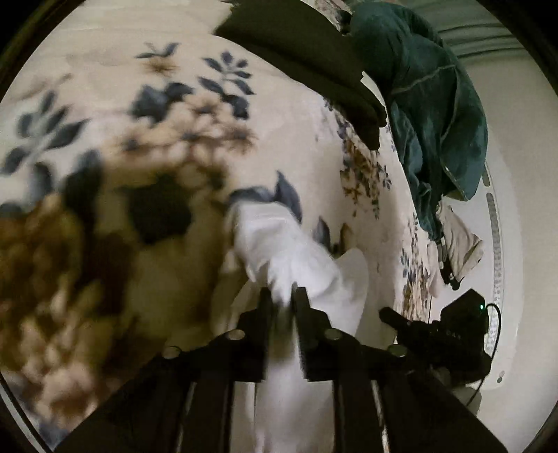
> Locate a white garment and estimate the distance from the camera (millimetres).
(286, 244), 144 mm
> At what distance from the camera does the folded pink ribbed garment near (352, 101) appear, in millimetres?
I don't see a folded pink ribbed garment.
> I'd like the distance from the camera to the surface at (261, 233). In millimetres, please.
Around 141 mm.
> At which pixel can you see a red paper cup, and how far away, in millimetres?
I can't see the red paper cup here.
